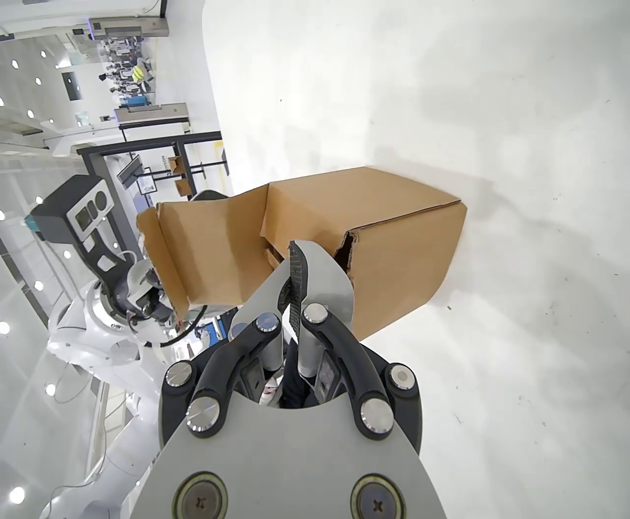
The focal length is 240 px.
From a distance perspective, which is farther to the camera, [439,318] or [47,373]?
[47,373]

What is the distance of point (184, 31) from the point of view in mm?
2544

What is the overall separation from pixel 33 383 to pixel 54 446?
3.531ft

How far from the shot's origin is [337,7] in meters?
0.148

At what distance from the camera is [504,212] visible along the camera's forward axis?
10.8 cm

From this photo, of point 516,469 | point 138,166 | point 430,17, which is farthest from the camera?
point 138,166

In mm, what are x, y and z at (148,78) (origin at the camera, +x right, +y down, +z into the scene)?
(-2590, -3240, 4053)

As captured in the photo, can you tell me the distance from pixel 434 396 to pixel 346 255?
17.1 centimetres

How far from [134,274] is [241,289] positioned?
0.137m

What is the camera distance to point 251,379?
7.9 centimetres

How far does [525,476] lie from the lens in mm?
132

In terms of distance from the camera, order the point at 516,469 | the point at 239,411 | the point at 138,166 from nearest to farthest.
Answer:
the point at 239,411 → the point at 516,469 → the point at 138,166

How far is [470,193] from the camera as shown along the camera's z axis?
0.119 metres

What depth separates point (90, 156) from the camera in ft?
3.088

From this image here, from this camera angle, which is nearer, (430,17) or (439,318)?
(430,17)

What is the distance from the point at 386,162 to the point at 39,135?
639.8cm

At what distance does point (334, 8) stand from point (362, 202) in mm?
151

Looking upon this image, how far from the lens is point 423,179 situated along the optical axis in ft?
0.462

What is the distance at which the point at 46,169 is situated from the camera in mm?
4174

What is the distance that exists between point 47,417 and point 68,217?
18.645 feet

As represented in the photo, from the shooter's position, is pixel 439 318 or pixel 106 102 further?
pixel 106 102

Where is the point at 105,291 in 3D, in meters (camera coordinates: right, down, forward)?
(-0.202, 0.034, 0.255)

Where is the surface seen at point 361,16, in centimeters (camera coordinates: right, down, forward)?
(4.3, -15.4, 13.7)
